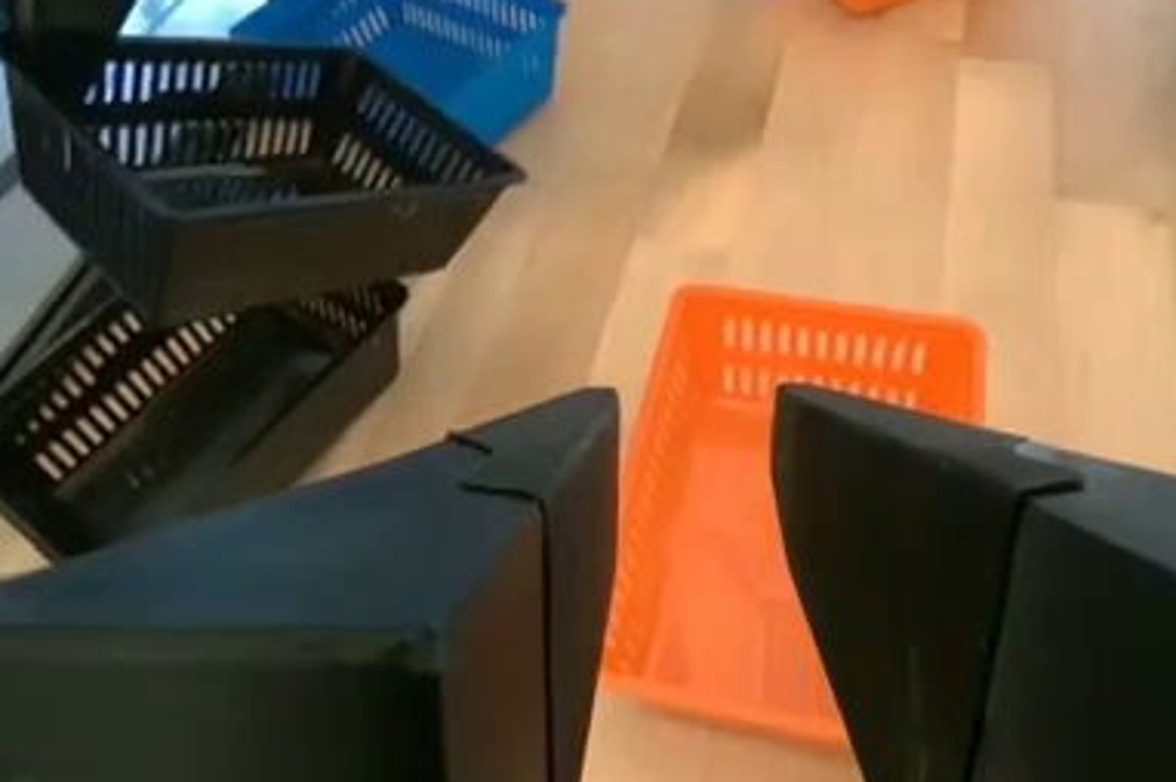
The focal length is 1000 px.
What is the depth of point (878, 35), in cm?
57.4
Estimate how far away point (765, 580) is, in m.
0.360
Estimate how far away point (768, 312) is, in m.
0.379
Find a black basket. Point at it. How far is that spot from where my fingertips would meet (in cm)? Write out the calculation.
Where the fingertips would meet: pixel (691, 448), depth ~ 11.0 cm
Black basket: pixel (244, 170), depth ~ 39.5 cm
Ahead = object depth - fingertip depth = 39.5 - 11.0 = 28.5 cm
Right of the fingertips ~ -15.1 cm
Down from the fingertips ~ -6.0 cm
Total distance = sqrt(ahead**2 + right**2 + down**2) = sqrt(28.5**2 + (-15.1)**2 + (-6.0)**2) = 32.8 cm
